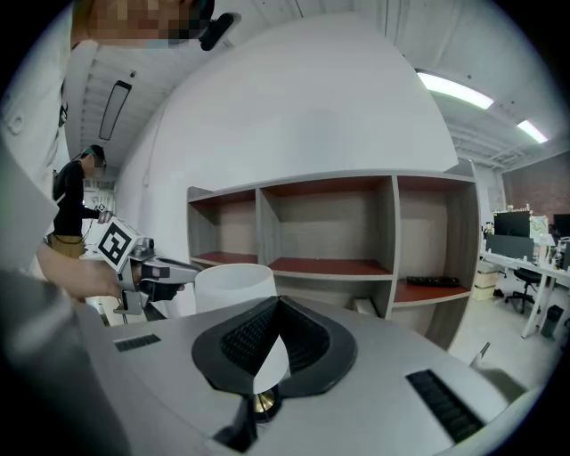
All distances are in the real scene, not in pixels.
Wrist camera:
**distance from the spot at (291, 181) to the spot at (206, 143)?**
0.615 m

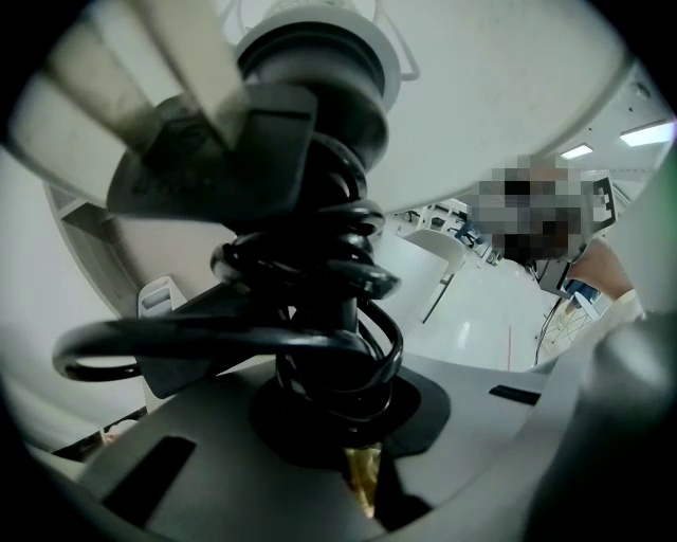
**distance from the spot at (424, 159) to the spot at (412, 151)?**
0.012 m

